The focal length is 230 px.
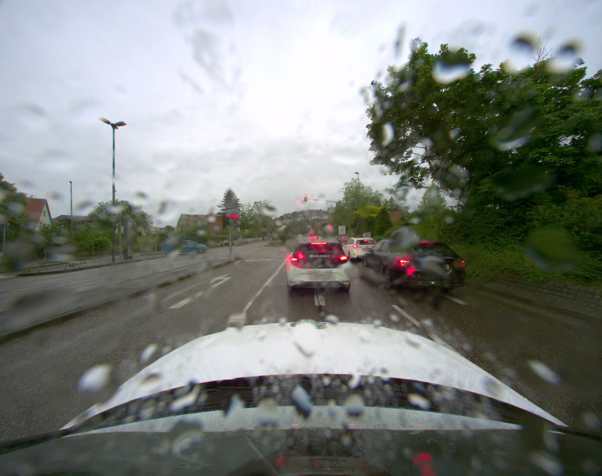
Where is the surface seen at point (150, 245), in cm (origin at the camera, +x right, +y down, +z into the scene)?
(-2470, 136, 3595)

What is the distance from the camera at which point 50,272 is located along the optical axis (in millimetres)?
11501

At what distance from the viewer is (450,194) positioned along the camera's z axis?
40.3 feet

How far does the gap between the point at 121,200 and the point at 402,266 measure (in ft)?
276

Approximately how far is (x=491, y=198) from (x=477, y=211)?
82cm

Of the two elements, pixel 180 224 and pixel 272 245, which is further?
pixel 180 224

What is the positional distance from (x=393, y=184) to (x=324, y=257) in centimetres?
1215

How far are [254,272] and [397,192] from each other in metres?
11.4

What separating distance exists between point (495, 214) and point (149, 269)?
1599 cm

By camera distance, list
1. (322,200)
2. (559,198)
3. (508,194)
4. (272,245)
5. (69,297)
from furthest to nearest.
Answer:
1. (272,245)
2. (322,200)
3. (508,194)
4. (559,198)
5. (69,297)

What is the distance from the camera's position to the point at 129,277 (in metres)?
9.27

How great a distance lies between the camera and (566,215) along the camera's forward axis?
6.53m

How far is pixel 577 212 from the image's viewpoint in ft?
20.6

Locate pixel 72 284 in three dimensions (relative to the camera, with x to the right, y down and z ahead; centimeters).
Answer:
(-842, 169, 813)

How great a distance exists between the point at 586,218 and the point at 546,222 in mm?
875

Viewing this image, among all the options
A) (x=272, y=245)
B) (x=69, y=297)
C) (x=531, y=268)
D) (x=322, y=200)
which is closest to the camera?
(x=69, y=297)

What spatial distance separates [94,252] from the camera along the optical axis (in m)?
32.0

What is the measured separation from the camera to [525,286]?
19.5 feet

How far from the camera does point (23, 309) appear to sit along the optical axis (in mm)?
4554

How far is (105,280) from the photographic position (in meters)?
8.74

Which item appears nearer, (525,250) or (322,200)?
(525,250)

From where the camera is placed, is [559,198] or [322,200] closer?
[559,198]

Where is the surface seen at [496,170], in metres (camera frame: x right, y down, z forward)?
(7.99, -2.70, 9.39)
